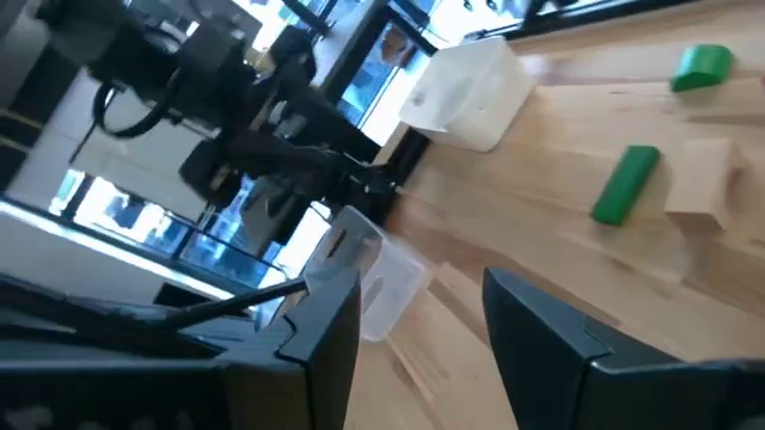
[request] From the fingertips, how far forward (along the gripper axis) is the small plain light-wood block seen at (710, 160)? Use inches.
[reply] Approx. 7.0 in.
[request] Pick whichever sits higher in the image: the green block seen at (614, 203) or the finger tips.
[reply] The green block seen at (614, 203).
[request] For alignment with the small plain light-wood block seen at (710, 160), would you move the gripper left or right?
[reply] Right.
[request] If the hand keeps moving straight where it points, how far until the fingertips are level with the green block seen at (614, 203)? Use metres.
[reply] Approx. 0.225 m.
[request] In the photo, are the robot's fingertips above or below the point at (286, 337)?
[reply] Above.
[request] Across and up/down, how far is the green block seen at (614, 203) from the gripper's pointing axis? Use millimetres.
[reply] Right: 186 mm, then down: 53 mm.
